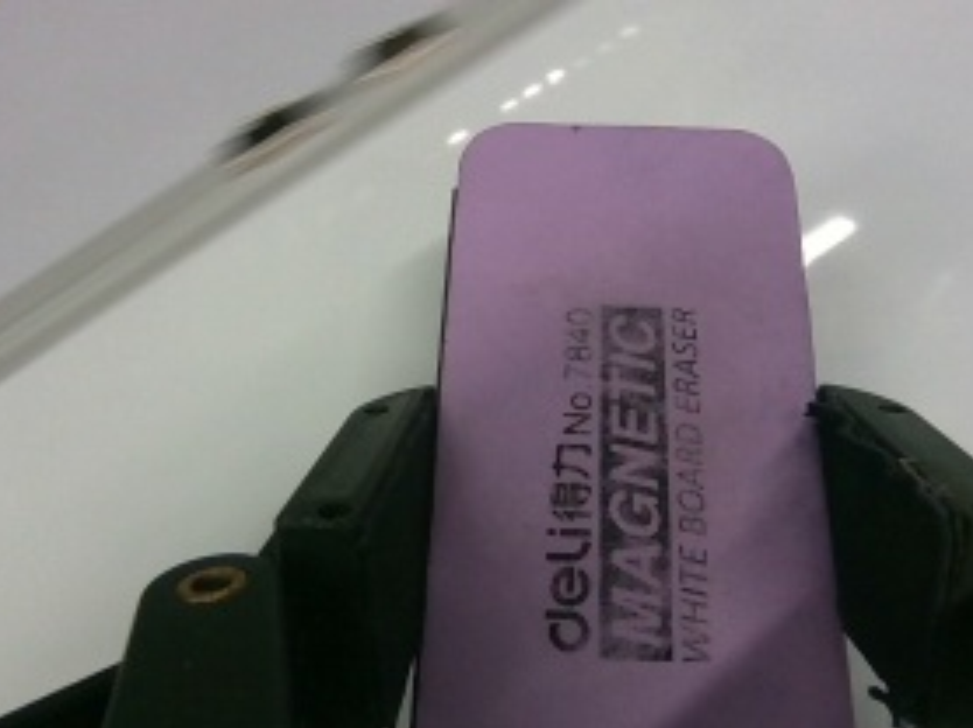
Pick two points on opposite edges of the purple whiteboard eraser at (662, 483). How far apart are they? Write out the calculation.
Real size ≈ 4.4 cm
Opposite edges: (439, 483), (820, 483)
Size in pixels = 820 - 439 = 381 px
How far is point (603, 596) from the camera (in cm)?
8.2
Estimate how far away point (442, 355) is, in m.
0.093
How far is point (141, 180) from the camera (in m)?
0.179
